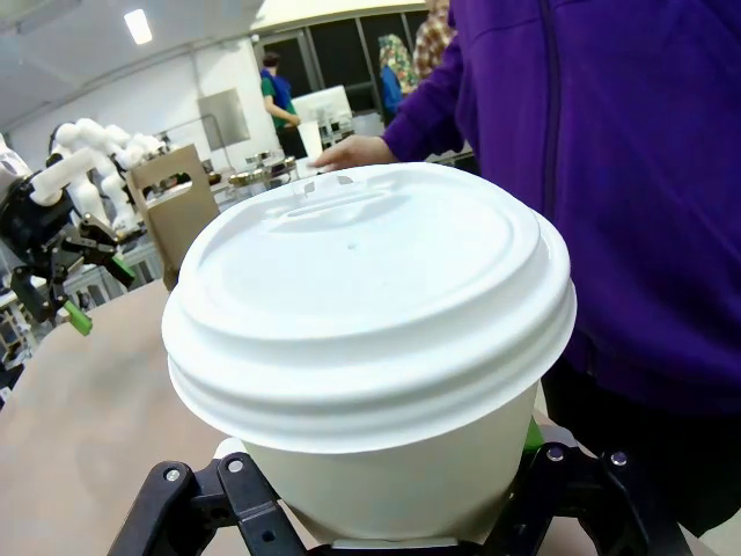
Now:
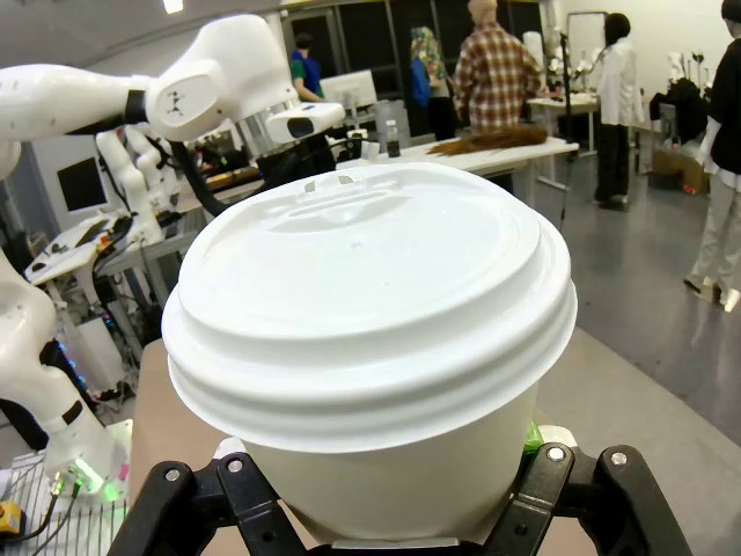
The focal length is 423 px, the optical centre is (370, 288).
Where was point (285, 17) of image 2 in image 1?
[256, 42]
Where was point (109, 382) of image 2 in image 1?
hidden
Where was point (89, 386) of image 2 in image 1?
hidden
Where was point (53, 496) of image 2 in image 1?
out of view
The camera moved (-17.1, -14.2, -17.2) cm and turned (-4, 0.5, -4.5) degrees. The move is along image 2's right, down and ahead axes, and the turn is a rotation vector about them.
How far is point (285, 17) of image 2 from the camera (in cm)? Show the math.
In image 1: (256, 42)
Lens distortion: too large to triangulate
Depth by eye ≈ 532.5 cm
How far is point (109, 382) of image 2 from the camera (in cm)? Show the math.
In image 1: hidden, so can't triangulate
Depth by eye ≈ 213.0 cm
